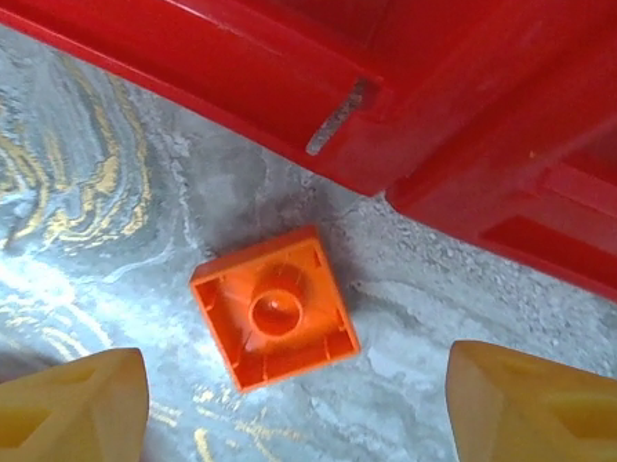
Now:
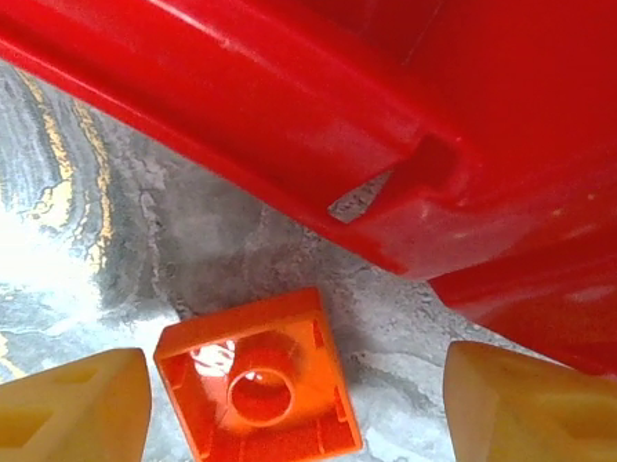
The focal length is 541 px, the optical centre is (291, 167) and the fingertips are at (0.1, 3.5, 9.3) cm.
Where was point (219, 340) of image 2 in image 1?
[240, 267]
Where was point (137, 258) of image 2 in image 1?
[171, 214]
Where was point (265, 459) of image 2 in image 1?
[284, 367]
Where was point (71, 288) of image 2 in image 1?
[121, 243]
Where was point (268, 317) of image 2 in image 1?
[277, 247]
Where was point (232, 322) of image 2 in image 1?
[249, 254]
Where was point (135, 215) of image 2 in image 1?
[168, 179]
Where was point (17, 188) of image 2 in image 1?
[75, 164]
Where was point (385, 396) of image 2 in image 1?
[381, 319]
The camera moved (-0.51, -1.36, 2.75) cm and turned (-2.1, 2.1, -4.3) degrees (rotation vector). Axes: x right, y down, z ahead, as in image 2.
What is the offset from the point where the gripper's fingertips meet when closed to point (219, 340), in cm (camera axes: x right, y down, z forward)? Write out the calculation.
In image 1: (240, 267)
Lens distortion: small
Without the rotation = (240, 267) rotated by (2.1, -2.1, 4.3) degrees = (214, 242)
Disparity in y = 242 - 340 = -98 px
Pixels from centre = 242 - 167 = 75 px
Depth = (focal length × move down - pixels from centre × move ahead) / disparity = (541 × (-1.36) - 75 × 2.75) / (-98) = (-735.76 - 206.25) / (-98) = -942.01 / (-98) = 9.6 cm
Right of the camera = (x - centre x) × depth / focal length = (219 - 291) × 9.6 / 541 = -1.3 cm
Down from the camera = (y - centre y) × depth / focal length = (340 - 167) × 9.6 / 541 = 3.1 cm
Offset = (right, down, depth) - fingertips = (-1.3, 3.1, 9.6) - (0.1, 3.5, 9.3) = (-1.4, -0.4, 0.3) cm
Between the fingers? yes
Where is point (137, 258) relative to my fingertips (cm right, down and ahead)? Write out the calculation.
In image 1: (171, 214)
Lens distortion: small
Without the rotation = (171, 214) rotated by (2.1, -2.1, 4.3) degrees = (148, 184)
Disparity in y = 184 - 258 = -74 px
Pixels from centre = 184 - 167 = 17 px
Depth = (focal length × move down - pixels from centre × move ahead) / disparity = (541 × (-1.36) - 17 × 2.75) / (-74) = (-735.76 - 46.75) / (-74) = -782.51 / (-74) = 10.6 cm
Right of the camera = (x - centre x) × depth / focal length = (137 - 291) × 10.6 / 541 = -3.0 cm
Down from the camera = (y - centre y) × depth / focal length = (258 - 167) × 10.6 / 541 = 1.8 cm
Offset = (right, down, depth) - fingertips = (-3.0, 1.8, 10.6) - (0.1, 3.5, 9.3) = (-3.1, -1.7, 1.3) cm
Between the fingers? no
